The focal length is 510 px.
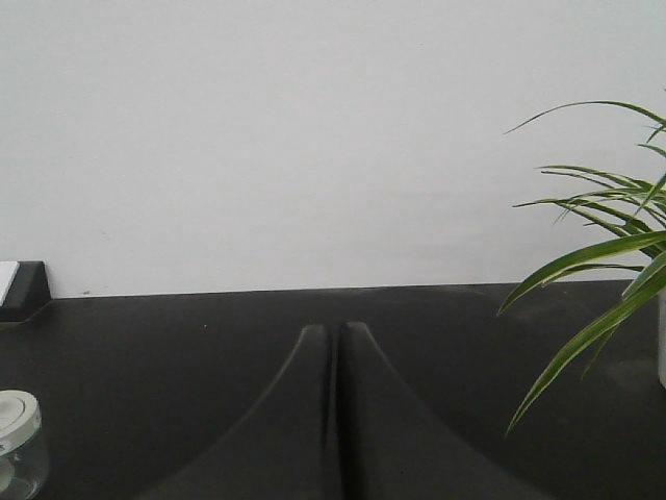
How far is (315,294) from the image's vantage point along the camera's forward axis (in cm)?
87.0

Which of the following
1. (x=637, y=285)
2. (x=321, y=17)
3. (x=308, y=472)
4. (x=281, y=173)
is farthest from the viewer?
(x=281, y=173)

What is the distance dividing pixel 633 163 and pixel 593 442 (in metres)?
0.561

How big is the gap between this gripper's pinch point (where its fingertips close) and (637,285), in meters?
0.448

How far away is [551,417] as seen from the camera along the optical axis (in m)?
0.562

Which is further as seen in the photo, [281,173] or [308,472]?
[281,173]

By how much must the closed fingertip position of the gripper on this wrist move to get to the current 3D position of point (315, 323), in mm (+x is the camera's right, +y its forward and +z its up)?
(-30, 646, -106)

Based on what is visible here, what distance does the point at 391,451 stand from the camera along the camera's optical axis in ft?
0.230

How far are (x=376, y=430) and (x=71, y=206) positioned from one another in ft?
2.862

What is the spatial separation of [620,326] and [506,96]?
15.57 inches

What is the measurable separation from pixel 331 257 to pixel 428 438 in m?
0.821

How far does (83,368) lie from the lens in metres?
0.653

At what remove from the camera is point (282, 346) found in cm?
70.1

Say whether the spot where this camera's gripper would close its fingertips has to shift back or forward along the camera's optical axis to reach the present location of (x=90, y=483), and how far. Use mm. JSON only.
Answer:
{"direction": "forward", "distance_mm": 342}

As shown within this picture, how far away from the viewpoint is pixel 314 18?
0.777m

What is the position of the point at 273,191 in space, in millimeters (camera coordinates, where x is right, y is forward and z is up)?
(-104, 851, 68)

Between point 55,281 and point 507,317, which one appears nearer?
point 507,317

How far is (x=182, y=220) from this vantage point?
85.1cm

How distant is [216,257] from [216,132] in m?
0.210

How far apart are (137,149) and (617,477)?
0.752 metres

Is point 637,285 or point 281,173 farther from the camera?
point 281,173

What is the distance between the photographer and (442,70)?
819mm

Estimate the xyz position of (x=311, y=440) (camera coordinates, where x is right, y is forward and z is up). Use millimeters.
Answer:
(-3, 72, -29)

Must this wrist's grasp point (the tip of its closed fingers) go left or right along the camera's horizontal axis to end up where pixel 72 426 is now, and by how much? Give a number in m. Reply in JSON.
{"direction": "left", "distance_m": 0.277}

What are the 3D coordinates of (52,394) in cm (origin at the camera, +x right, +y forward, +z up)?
(-32.9, 59.9, -18.8)

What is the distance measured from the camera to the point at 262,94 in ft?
2.637

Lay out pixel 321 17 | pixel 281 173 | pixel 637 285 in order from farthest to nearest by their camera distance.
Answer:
pixel 281 173
pixel 321 17
pixel 637 285
